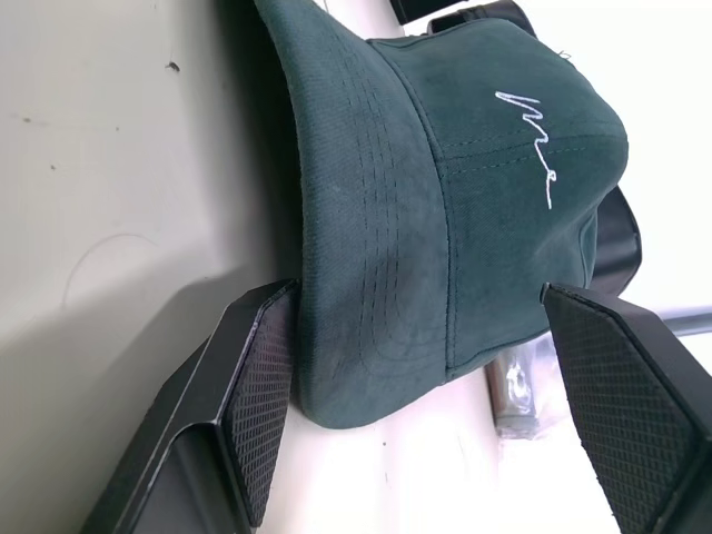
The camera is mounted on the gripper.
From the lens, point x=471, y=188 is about 0.143 m away.
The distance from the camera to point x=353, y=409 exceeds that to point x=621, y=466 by 0.053 m.
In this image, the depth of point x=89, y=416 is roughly 0.067 m.
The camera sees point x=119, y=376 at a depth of 0.073 m.
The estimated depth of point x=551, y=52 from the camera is 0.200 m.
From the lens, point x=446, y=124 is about 0.146 m away.
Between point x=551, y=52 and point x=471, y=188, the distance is 0.106 m.
